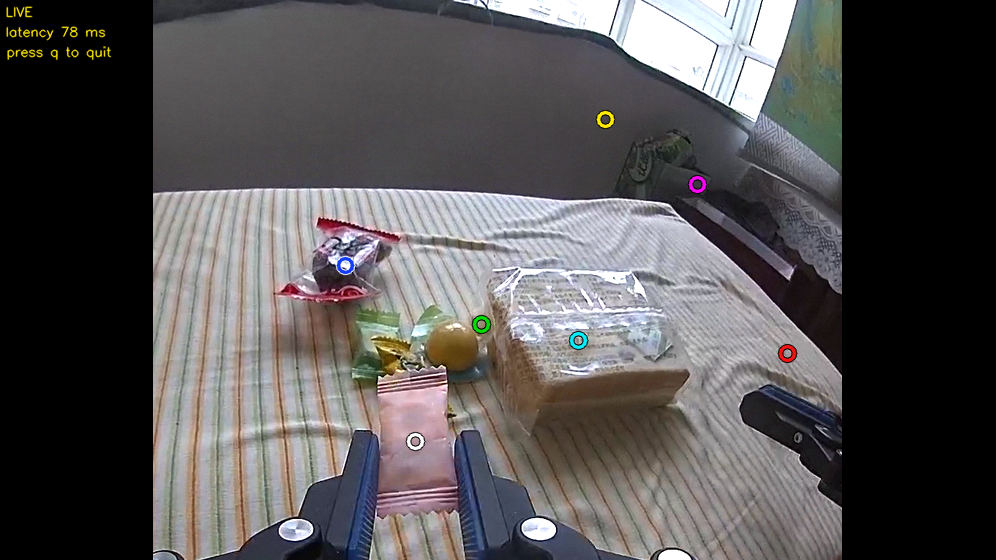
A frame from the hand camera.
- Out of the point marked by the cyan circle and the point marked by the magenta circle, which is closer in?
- Depth-wise, of the point marked by the cyan circle and the point marked by the magenta circle, the nearer is the point marked by the cyan circle.
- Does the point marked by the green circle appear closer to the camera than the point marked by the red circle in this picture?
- yes
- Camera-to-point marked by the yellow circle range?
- The depth of the point marked by the yellow circle is 91.1 cm.
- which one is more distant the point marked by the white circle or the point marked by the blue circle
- Comparing the point marked by the white circle with the point marked by the blue circle, the object at greater depth is the point marked by the blue circle.
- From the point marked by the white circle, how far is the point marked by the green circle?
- From the point marked by the white circle to the point marked by the green circle it is 14.0 cm.
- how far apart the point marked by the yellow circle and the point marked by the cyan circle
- The point marked by the cyan circle lies at a distance from the point marked by the yellow circle of about 81.5 cm.
